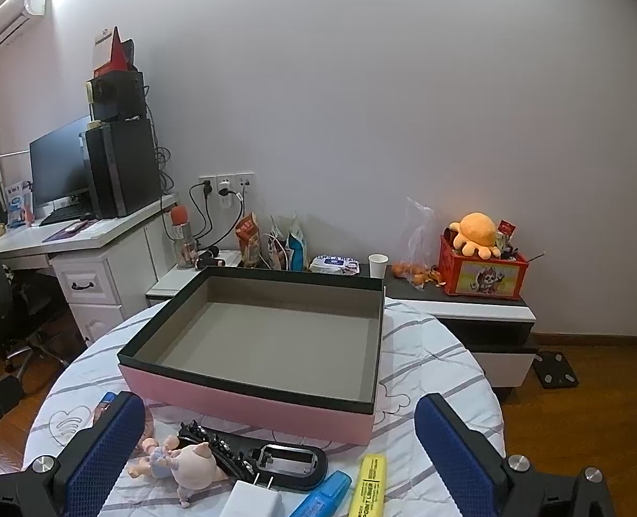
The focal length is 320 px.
From the camera's viewpoint, the farther of the empty box near x=242, y=396 and the spot at x=462, y=268 is the spot at x=462, y=268.
The camera sees the spot at x=238, y=132 at a depth of 1.221 meters.
Along the camera's viewing axis, the spot at x=180, y=37 is 1.060 meters out.
Relative to the camera, the spot at x=68, y=317 sits at a depth of 1.568 meters.
The scene depth at the spot at x=67, y=225 is 1.074 meters.
The camera is separated from the spot at x=303, y=239 by 1.317 meters.
